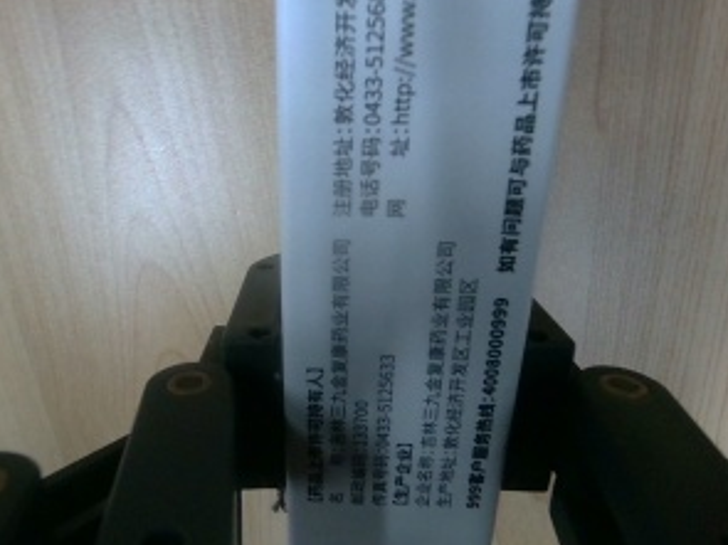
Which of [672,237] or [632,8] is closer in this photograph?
[632,8]

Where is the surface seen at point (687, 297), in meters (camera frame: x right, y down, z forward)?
(0.098, 0.008, 0.171)

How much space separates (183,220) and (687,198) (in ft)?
0.471

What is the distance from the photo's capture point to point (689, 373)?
182mm

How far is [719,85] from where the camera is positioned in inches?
5.80

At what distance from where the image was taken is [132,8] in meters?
0.131

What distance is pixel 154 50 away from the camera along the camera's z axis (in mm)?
134

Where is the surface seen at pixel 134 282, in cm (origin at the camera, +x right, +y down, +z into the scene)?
(-7.0, 0.3, 15.8)

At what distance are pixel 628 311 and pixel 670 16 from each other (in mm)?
83

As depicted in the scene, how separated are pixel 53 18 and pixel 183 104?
3.8cm

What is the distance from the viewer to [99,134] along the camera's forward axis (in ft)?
0.464

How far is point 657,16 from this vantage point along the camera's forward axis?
0.140 m

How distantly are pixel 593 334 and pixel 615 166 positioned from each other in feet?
0.173

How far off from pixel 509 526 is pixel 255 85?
0.179m

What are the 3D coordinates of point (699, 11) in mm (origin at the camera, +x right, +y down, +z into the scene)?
(83, -65, 140)

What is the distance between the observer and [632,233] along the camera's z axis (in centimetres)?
16.2

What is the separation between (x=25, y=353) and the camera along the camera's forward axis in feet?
0.543

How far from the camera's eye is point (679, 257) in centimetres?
16.6

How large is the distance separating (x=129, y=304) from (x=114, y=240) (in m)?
0.021
